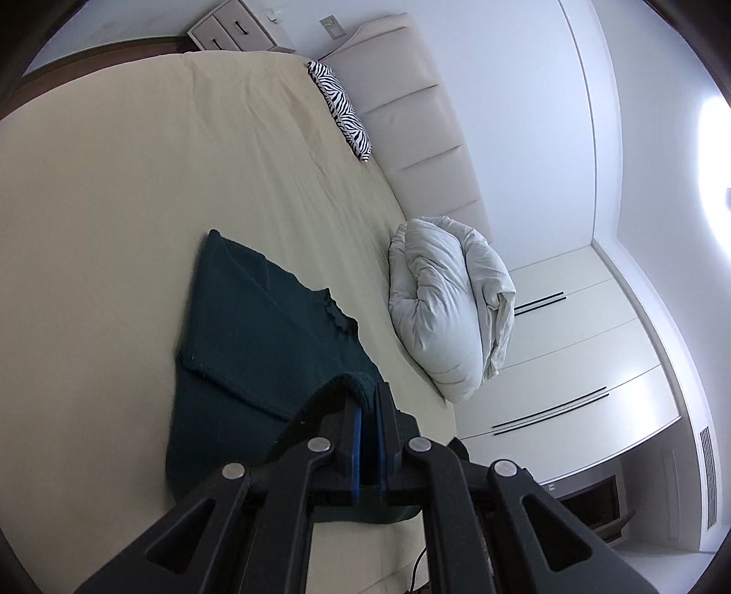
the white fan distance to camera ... can't see any white fan
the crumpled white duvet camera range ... 79 centimeters
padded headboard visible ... yes
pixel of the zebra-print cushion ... (343, 110)
